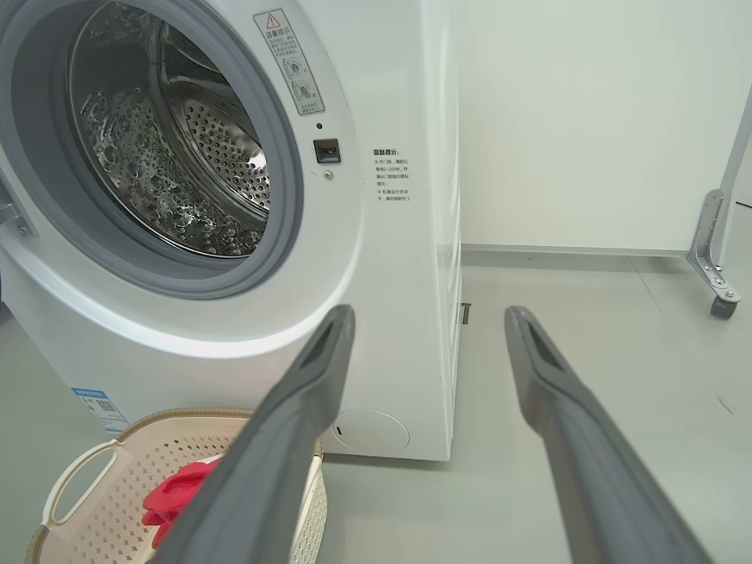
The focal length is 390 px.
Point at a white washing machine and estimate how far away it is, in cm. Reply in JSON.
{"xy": [200, 143], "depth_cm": 70.6}
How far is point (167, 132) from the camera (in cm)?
66.6
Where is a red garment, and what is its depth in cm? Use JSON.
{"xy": [172, 494], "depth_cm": 36.5}
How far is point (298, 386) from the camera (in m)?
0.07
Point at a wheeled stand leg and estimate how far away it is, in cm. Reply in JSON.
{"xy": [725, 302], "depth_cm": 77.5}
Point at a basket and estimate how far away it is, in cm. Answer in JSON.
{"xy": [99, 535], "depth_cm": 42.6}
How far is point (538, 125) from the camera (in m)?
0.80
